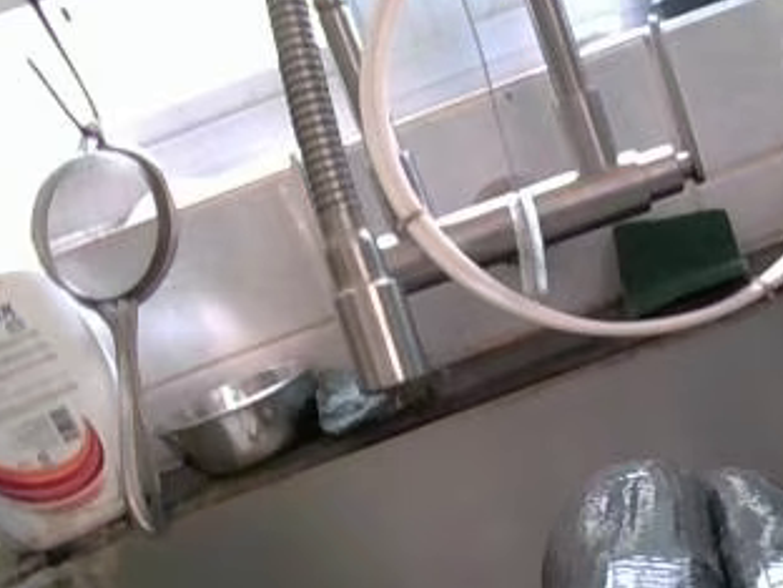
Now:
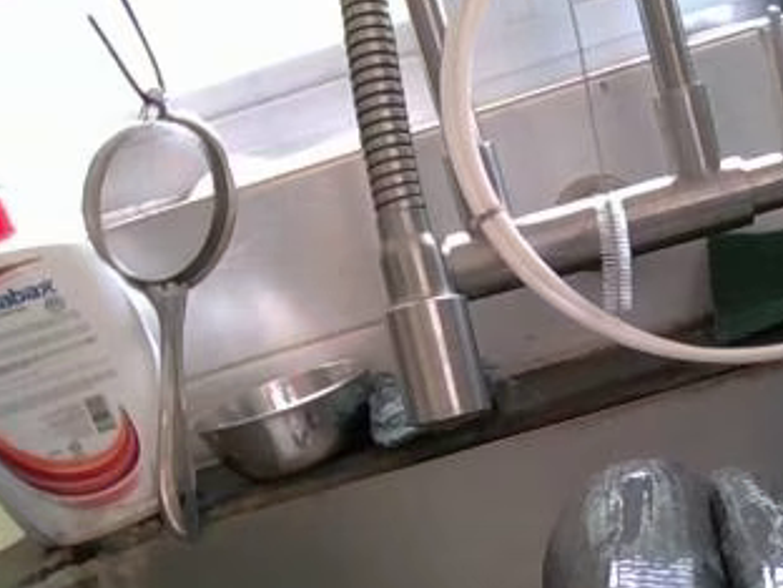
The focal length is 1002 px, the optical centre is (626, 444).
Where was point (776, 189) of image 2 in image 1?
[669, 178]
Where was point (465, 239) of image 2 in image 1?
[393, 241]
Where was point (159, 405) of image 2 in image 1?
[119, 413]
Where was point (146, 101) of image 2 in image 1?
[85, 134]
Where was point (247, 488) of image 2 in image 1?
[207, 484]
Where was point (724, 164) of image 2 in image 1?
[620, 159]
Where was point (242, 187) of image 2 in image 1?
[182, 207]
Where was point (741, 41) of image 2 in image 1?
[627, 48]
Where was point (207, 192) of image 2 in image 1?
[149, 214]
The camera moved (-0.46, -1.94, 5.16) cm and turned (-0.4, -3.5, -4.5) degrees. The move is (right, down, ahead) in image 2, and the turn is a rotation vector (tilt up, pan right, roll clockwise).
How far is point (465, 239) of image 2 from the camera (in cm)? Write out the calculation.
Match in image 1: (393, 241)
Lens distortion: small
With the camera's turn undone = (393, 241) rotated by (0.4, 3.5, 4.5) degrees = (473, 221)
Shift in y = 221 − 239 = -18 px
Pixels from centre = 221 − 444 = -223 px
Depth = (focal length × move down − pixels from centre × move ahead) ÷ shift = (1002 × (-1.94) − (-223) × 5.16) ÷ (-18) = (-1943.88 − (-1150.68)) ÷ (-18) = -793.2 ÷ (-18) = 44.1 cm
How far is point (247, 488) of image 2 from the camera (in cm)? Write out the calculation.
Match in image 1: (207, 484)
Lens distortion: small
With the camera's turn undone = (207, 484) rotated by (0.4, 3.5, 4.5) degrees = (276, 446)
Shift in y = 446 − 488 = -42 px
Pixels from centre = 446 − 444 = 2 px
Depth = (focal length × move down − pixels from centre × move ahead) ÷ shift = (1002 × (-1.94) − 2 × 5.16) ÷ (-42) = (-1943.88 − 10.32) ÷ (-42) = -1954.2 ÷ (-42) = 46.5 cm
